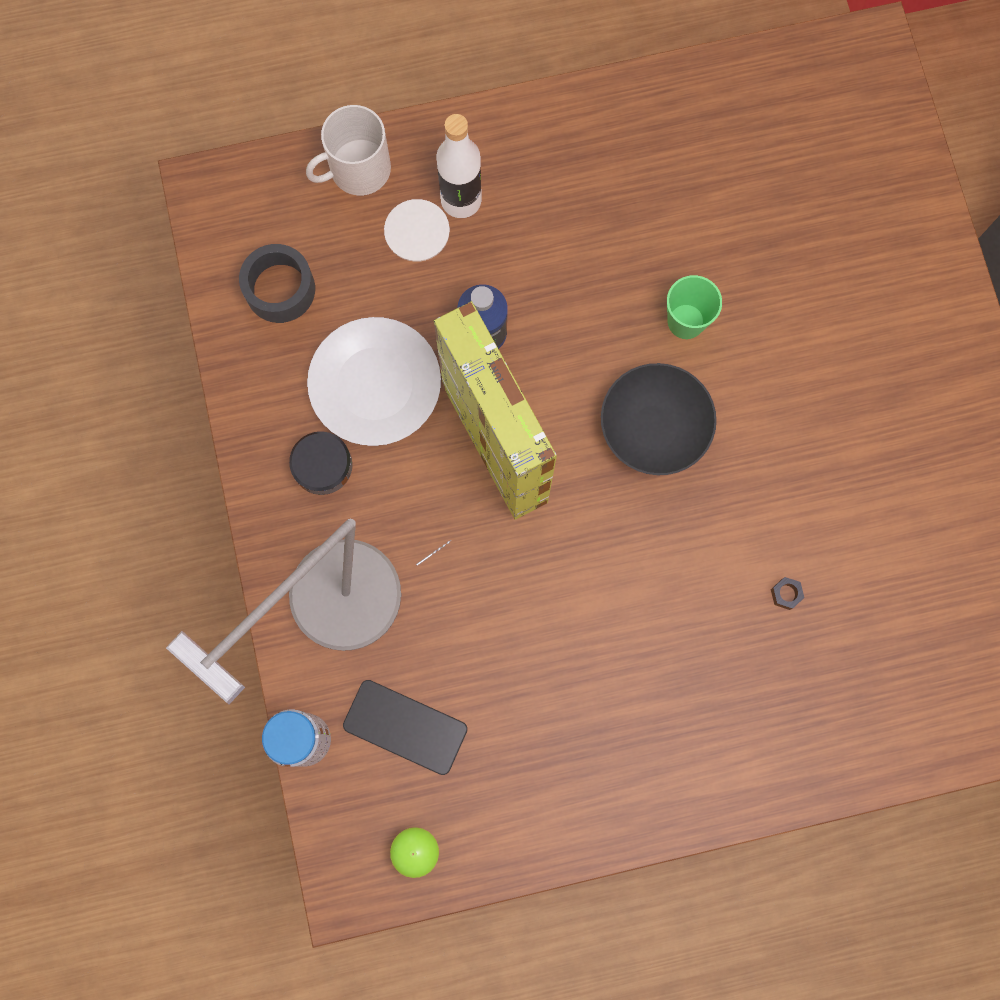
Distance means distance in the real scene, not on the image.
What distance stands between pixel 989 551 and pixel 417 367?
0.843m

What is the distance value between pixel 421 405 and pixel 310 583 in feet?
0.968

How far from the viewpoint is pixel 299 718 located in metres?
1.649

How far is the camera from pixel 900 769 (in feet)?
5.854

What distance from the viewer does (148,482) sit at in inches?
104.62

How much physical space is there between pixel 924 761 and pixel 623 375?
665 mm

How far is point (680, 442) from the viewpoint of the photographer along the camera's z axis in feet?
6.125

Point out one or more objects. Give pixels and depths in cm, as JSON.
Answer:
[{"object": "plate", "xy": [374, 381], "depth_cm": 188.6}, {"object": "mug", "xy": [353, 144], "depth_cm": 195.7}]

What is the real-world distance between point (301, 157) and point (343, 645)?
728mm

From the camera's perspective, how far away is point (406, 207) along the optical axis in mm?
1938

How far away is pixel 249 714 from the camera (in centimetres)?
256.7

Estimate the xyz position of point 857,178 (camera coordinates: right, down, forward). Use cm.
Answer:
(52.8, -47.5, 195.2)

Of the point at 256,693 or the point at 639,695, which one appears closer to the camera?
the point at 639,695

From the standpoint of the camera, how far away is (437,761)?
1.778m

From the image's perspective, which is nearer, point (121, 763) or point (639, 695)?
point (639, 695)

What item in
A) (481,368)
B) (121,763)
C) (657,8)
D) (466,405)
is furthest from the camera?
(657,8)

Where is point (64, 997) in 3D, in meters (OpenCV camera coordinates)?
(-0.813, 0.928, 2.465)

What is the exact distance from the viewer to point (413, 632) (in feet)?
5.971
